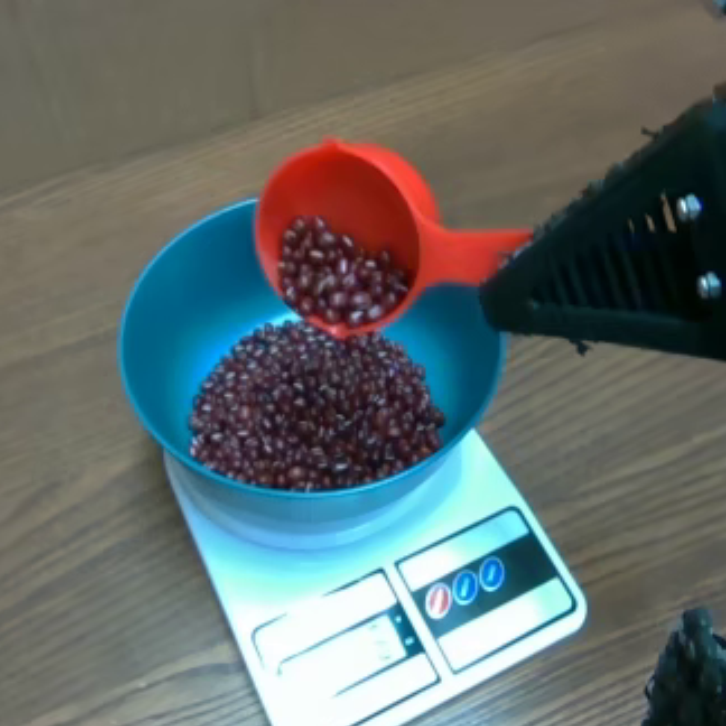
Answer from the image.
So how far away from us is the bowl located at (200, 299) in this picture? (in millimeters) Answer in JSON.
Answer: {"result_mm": 365}
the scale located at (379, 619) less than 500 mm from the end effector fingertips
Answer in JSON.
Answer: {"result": true}
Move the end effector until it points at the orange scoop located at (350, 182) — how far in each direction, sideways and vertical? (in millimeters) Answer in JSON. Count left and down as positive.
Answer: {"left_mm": -10, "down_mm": -32}
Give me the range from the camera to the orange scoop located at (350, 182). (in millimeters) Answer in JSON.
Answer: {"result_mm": 240}
